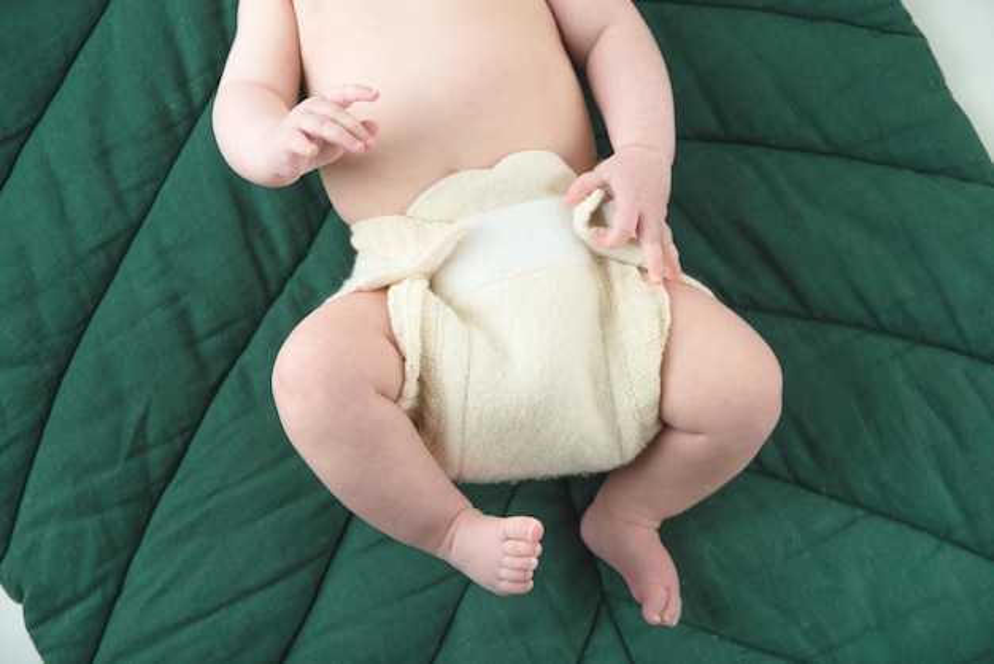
### Find the distance between the woolen diaper cover located at [516, 323] and the camera. I need it in mm. Leave out the unit.
1020

### Measure the straight-line distance from the woolen diaper cover located at [516, 323] to point [967, 208]. I need it in mm. Leave out the unit.
378

### Depth of point [550, 227] from the viewer, in mm? Leave out the unit.
1054

